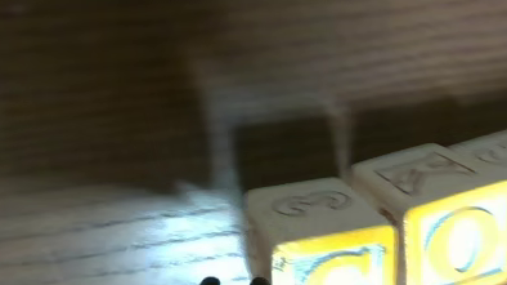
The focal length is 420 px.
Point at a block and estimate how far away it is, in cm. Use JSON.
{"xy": [326, 237], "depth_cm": 9.5}
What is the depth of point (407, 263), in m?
0.10
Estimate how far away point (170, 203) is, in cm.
11.8
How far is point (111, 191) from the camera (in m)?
0.11
